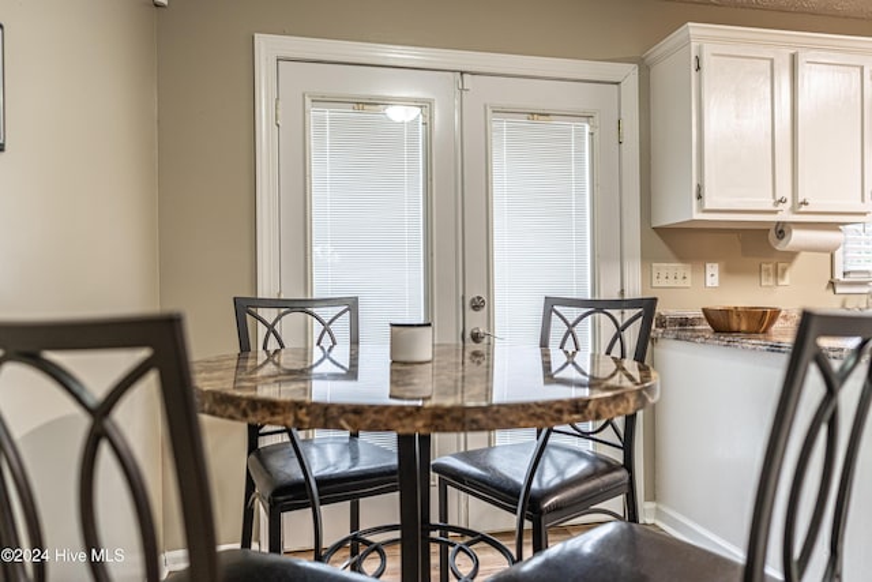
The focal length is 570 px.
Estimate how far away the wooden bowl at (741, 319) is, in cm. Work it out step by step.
Edges: (701, 312), (781, 312)
Physical span ~ 32.4 cm
Apparent span = 781 - 701 = 80 px
Depth = focal length * physical span / apparent span = 570 * 32.4 / 80 = 230.8 cm
